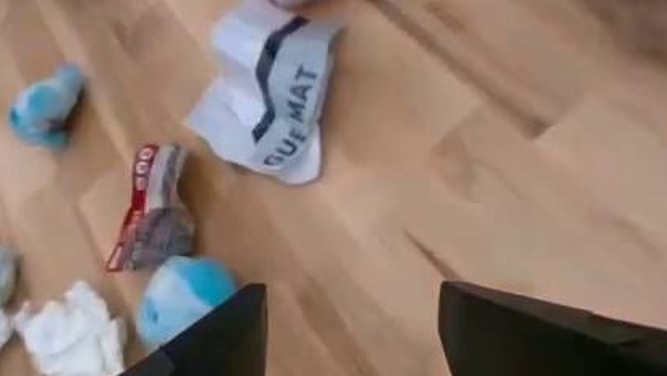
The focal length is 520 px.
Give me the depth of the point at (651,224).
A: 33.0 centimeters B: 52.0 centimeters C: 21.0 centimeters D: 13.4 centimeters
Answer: C
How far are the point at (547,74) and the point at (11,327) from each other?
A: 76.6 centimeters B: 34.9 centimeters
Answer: B
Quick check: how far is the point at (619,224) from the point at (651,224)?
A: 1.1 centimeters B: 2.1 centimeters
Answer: A
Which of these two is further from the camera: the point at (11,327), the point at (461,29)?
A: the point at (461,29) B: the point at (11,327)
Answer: B
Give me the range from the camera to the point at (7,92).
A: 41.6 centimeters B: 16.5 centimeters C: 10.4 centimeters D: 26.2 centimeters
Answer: A
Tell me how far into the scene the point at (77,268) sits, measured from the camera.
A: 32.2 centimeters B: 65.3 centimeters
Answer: A
